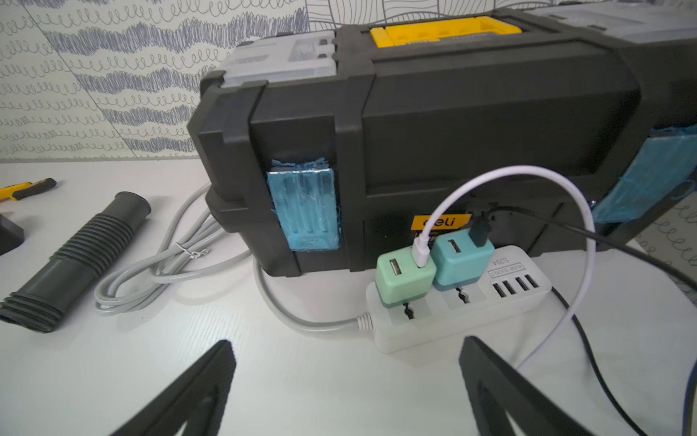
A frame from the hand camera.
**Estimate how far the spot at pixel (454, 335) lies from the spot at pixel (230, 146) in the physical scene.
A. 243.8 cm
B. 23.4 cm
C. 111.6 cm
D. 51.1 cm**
B

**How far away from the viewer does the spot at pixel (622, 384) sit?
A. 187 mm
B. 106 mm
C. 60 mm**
A

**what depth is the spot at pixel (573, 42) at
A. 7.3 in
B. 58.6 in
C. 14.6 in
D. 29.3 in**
A

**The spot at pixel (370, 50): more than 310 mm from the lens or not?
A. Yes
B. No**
B

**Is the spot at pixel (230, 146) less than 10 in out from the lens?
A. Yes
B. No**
A

